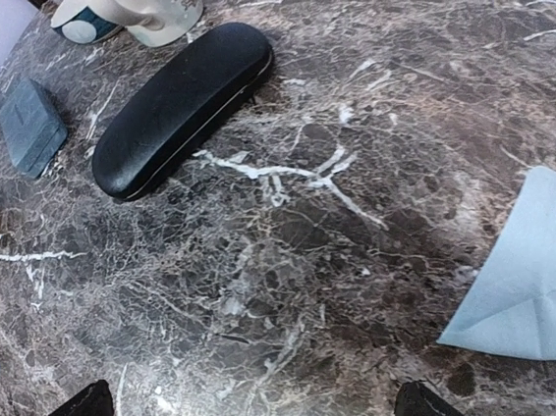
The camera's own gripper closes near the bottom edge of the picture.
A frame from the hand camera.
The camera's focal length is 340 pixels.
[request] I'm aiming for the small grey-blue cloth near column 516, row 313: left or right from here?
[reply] right
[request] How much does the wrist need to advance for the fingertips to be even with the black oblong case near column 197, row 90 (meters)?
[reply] 0.162
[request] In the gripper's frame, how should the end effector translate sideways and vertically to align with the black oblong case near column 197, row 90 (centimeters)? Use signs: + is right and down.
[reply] (-3.7, -8.5)
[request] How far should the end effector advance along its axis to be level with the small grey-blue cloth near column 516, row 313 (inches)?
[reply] 1.4
